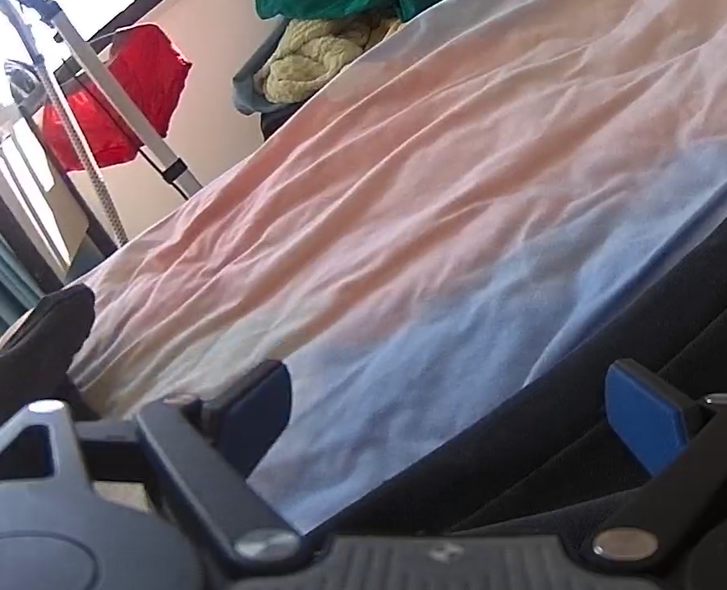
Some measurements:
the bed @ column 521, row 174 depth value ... 37.4cm.
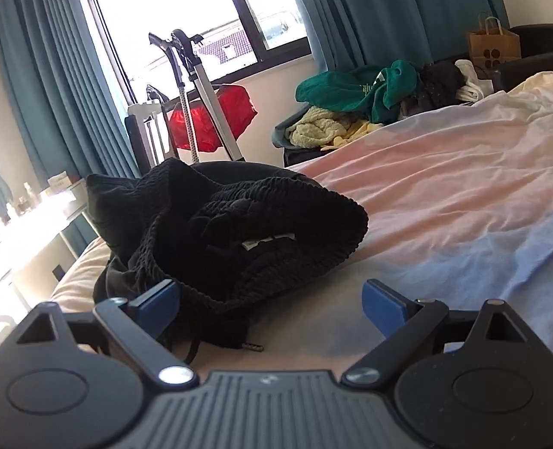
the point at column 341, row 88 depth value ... 138.8cm.
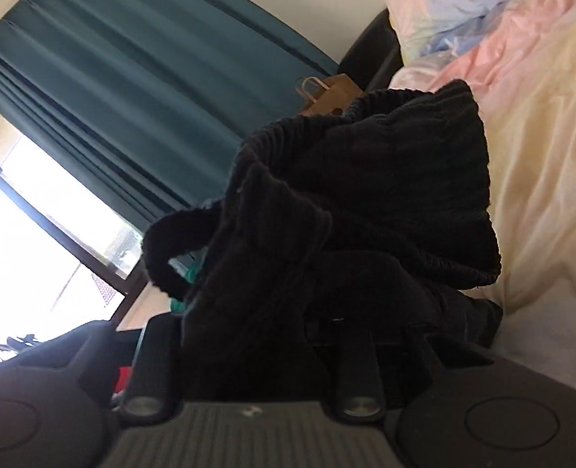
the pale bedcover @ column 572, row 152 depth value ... 21.9cm.
